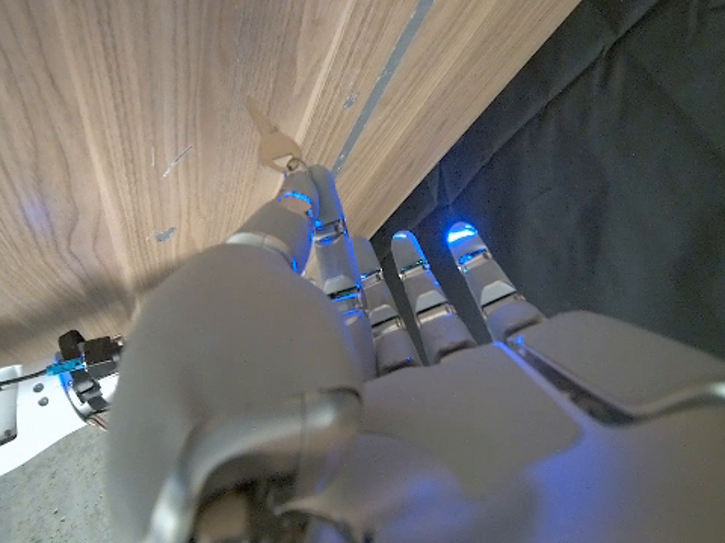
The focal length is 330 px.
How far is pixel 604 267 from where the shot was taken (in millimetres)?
507

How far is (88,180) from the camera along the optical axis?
23.3 centimetres

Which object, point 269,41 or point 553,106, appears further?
point 553,106

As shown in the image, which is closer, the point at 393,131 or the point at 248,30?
the point at 248,30

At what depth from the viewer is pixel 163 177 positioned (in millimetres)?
274

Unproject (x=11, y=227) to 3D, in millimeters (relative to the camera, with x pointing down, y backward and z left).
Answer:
(-31, -225, 261)

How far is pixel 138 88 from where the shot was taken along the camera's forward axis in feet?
0.662

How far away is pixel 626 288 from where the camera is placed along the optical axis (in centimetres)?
49.7

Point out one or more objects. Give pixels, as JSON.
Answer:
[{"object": "small brass-coloured key", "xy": [274, 136]}]

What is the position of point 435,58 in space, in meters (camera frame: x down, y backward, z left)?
(-0.201, -0.363, -0.073)

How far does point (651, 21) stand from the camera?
0.419 meters

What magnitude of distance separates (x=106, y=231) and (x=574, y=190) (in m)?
0.578

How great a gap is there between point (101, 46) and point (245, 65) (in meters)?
0.088

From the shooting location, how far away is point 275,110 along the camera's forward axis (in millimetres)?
289

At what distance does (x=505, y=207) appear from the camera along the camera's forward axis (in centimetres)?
57.8

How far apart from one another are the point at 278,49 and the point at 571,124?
423 millimetres

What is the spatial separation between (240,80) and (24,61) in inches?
4.76

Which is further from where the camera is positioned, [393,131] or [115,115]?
[393,131]
